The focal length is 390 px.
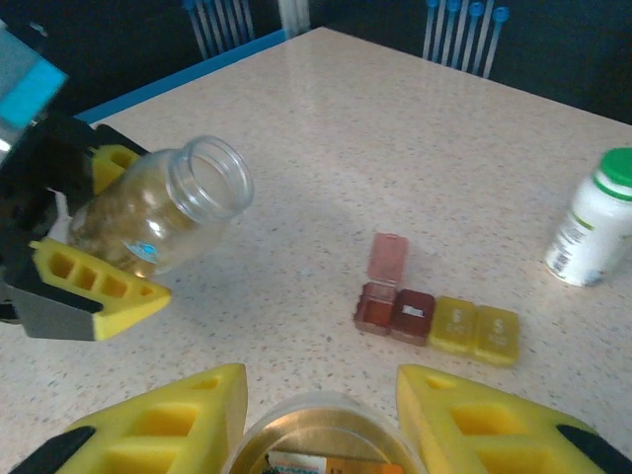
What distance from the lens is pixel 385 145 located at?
1.559 ft

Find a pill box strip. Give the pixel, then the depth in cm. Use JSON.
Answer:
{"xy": [434, 318], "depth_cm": 28.3}

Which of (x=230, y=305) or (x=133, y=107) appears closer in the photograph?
(x=230, y=305)

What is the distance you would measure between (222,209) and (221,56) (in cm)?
68.7

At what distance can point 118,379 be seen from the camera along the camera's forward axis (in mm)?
299

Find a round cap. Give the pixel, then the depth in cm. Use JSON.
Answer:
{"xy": [321, 439], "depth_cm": 7.2}

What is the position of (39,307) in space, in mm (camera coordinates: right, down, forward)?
(-116, 28, 160)

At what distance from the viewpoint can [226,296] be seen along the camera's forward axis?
0.345m

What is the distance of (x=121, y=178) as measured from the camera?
168 mm

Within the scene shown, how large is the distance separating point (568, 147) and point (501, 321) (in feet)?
0.914

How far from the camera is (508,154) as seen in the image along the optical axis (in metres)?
0.441

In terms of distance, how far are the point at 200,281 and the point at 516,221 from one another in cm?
30.6

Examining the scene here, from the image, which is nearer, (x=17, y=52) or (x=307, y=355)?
(x=17, y=52)

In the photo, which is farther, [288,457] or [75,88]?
[75,88]

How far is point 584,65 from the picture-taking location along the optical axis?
46.2 cm

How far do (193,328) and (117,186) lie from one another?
0.611 feet

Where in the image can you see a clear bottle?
[163, 212]

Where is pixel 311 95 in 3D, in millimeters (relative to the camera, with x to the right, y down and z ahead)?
(-9, -219, 580)

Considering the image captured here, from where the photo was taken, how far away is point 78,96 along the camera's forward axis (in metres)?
0.626

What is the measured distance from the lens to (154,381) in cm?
29.6

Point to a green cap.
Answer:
(619,168)
